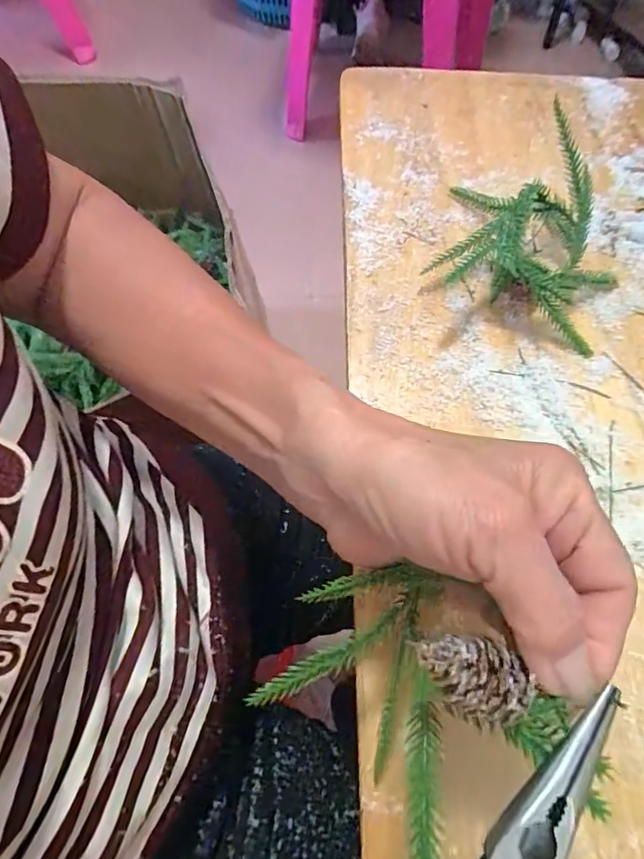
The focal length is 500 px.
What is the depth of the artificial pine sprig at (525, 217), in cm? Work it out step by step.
Edge pixels: (557, 96), (462, 282)
Actual size ~ 12.9 cm
Size in pixels = sqrt((557 - 462)**2 + (282 - 96)**2) = 209 px
Depth = focal length * actual size / size in pixels = 500 * 12.9 / 209 = 30.9 cm
